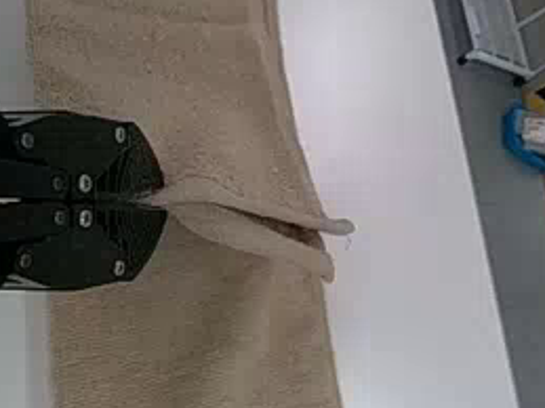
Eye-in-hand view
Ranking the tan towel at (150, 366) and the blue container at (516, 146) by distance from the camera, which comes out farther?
the blue container

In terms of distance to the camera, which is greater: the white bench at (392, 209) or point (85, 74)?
the white bench at (392, 209)

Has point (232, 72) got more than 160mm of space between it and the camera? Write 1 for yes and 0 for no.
1

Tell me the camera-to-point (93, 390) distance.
245mm

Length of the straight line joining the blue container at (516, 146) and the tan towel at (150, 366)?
1914mm

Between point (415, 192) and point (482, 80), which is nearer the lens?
point (415, 192)

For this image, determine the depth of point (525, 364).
1522mm

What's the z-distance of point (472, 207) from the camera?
433mm

